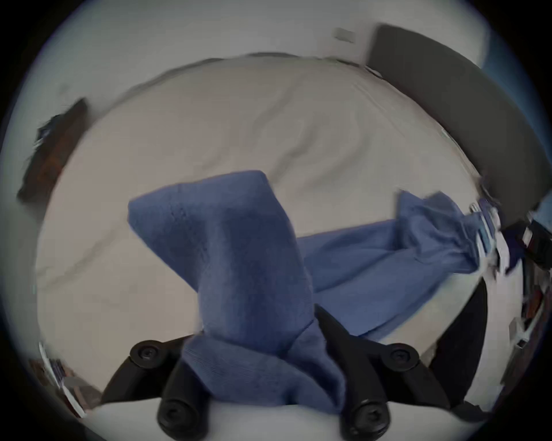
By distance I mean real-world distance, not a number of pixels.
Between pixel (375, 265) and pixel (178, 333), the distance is 24.0 cm.
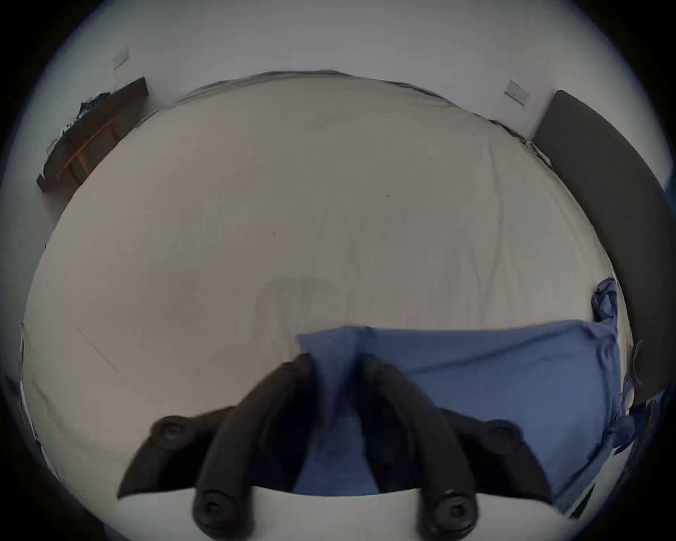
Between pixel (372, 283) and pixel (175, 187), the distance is 23.7 cm.
